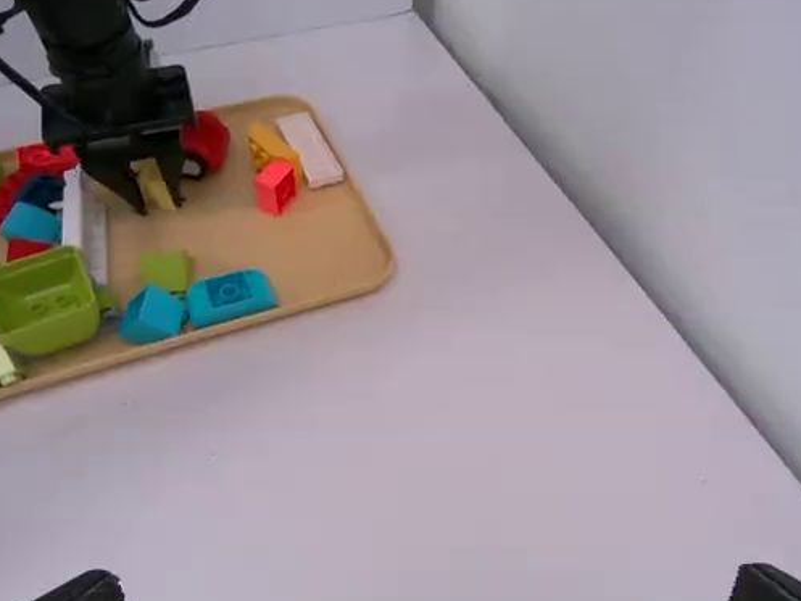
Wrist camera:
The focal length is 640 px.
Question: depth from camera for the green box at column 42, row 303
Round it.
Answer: about 45 centimetres

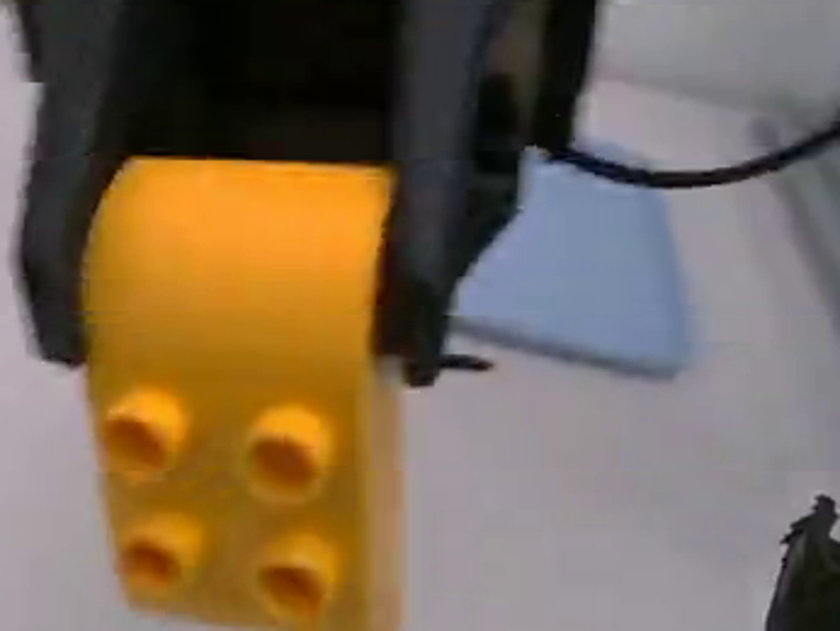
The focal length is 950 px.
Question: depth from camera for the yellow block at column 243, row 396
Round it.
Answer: about 10 centimetres

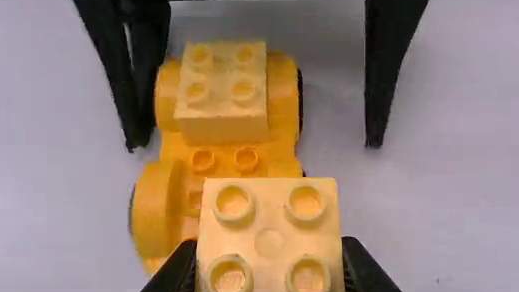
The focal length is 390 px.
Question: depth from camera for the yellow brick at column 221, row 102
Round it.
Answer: about 14 centimetres

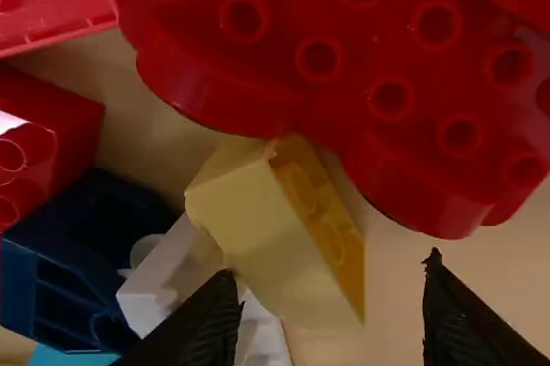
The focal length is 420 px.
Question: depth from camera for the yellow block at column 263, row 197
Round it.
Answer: about 9 centimetres

